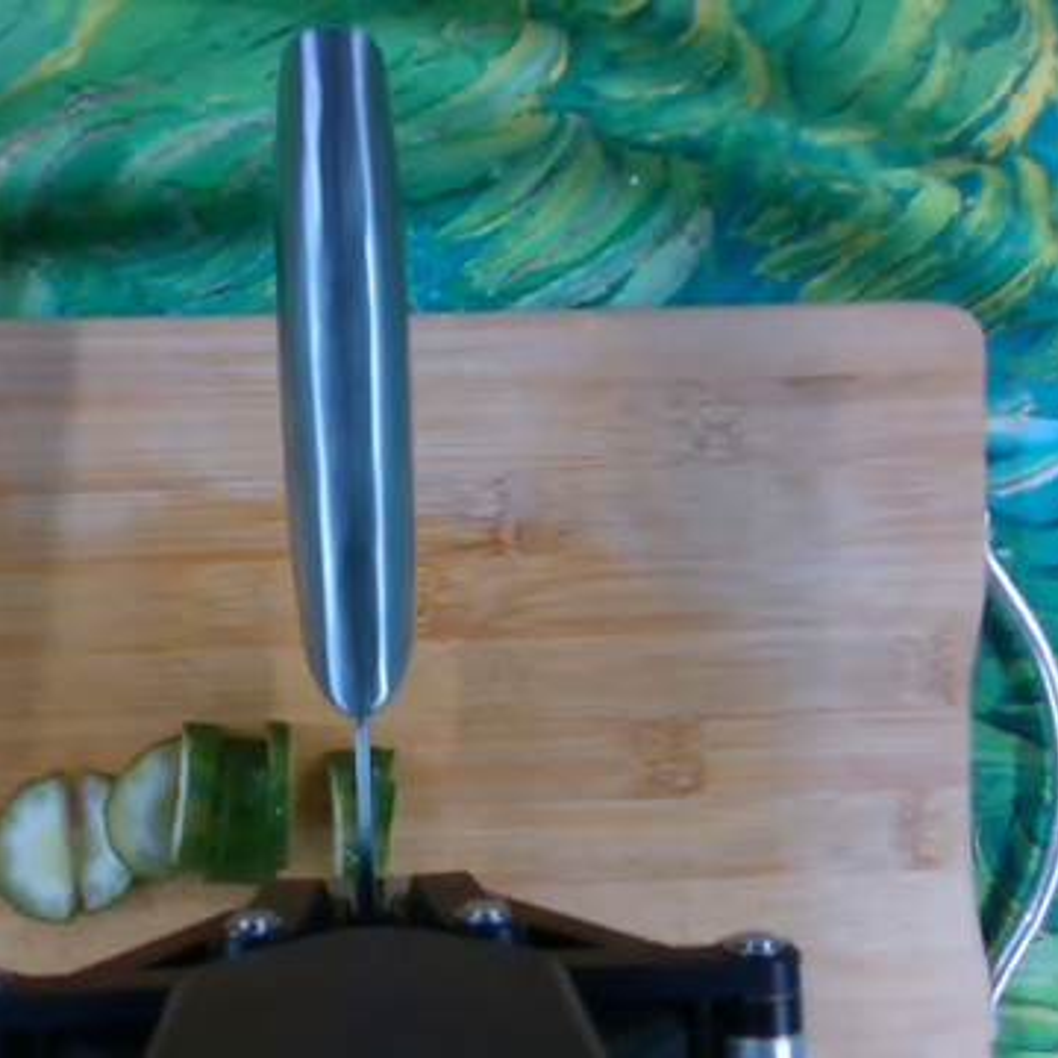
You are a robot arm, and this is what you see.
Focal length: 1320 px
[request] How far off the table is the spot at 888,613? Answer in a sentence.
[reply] Measured up from the table, the spot at 888,613 is at 1.5cm.
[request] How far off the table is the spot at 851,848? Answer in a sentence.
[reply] Relative to the table, the height of the spot at 851,848 is 1.7cm.
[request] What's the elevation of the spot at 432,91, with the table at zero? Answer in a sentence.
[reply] Measured up from the table, the spot at 432,91 is at 1.6cm.
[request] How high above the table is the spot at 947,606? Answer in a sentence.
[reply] Measured up from the table, the spot at 947,606 is at 1.5cm.
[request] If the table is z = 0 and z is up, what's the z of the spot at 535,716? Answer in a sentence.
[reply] Relative to the table, the height of the spot at 535,716 is 1.6cm.
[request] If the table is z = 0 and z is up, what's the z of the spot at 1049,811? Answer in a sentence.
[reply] Relative to the table, the height of the spot at 1049,811 is 0.0cm.
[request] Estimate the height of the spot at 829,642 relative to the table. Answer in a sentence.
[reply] Relative to the table, the height of the spot at 829,642 is 1.6cm.
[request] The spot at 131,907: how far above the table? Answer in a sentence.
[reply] The spot at 131,907 is 1.7cm above the table.
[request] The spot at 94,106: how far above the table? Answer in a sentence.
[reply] The spot at 94,106 is 1.9cm above the table.
